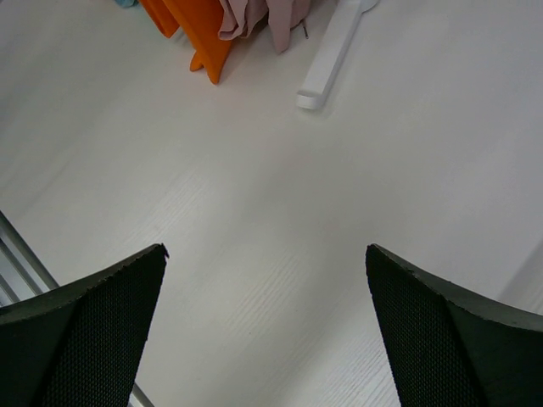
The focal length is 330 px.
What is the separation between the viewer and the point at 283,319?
0.369 meters

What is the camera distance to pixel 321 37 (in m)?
0.443

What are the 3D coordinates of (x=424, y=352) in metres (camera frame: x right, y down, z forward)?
(0.044, 0.042, 0.095)

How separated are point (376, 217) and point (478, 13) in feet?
0.959

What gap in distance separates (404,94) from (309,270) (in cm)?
24.3

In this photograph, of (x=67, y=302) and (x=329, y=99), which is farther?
(x=329, y=99)

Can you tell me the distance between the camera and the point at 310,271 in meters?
0.375

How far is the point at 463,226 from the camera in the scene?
35.7 centimetres

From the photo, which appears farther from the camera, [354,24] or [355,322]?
[354,24]

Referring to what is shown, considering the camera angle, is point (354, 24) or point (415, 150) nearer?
point (415, 150)

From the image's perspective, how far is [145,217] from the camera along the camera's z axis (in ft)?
1.407

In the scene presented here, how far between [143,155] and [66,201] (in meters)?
0.127

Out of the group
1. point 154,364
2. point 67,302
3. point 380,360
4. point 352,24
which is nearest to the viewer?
point 67,302

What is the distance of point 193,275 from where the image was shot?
39.9cm

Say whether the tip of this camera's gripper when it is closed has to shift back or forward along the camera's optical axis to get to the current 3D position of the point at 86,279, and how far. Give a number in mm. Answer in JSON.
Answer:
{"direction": "back", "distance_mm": 46}

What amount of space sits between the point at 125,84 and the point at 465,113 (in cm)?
45.7

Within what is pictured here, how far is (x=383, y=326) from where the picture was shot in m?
0.129

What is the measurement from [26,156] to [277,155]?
1.240 feet

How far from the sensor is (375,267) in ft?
0.450

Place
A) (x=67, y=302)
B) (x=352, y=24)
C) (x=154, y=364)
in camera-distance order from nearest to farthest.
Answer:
(x=67, y=302), (x=154, y=364), (x=352, y=24)

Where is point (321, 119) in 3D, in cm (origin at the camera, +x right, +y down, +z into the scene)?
(6.3, -10.8, 41.5)

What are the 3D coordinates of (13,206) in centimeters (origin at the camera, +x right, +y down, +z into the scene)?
(-37.2, 0.0, 47.3)

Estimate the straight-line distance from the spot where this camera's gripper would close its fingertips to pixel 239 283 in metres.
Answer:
0.250

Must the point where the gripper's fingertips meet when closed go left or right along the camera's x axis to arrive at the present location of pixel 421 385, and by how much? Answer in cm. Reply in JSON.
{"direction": "right", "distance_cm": 4.8}

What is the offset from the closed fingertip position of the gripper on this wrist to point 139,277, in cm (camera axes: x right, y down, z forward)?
(-4.5, 0.6, -2.7)

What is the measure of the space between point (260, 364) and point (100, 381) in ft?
0.974

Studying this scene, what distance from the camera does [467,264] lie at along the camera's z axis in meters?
0.347
